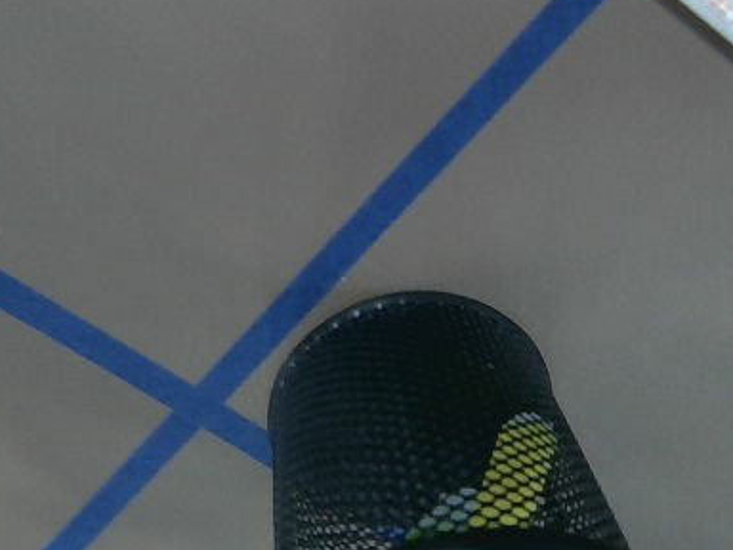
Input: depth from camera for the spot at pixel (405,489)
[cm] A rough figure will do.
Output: 18
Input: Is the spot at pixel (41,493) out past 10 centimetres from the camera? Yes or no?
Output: Yes.
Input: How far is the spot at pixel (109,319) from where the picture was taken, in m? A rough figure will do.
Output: 0.23
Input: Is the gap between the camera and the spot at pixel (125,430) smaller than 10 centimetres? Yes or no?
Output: No.
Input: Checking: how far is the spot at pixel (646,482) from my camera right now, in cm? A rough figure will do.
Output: 27
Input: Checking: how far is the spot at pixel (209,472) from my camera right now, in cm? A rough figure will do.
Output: 26
